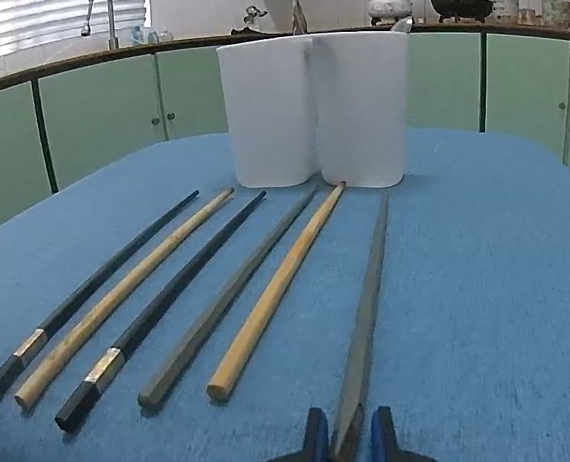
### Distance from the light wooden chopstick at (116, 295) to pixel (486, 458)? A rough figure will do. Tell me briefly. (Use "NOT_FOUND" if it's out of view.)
It's about 18cm.

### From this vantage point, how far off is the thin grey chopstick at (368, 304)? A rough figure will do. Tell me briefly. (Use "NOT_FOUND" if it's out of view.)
It's roughly 18cm from the lens.

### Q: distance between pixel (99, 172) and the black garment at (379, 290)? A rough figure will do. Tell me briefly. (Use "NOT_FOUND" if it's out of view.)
NOT_FOUND

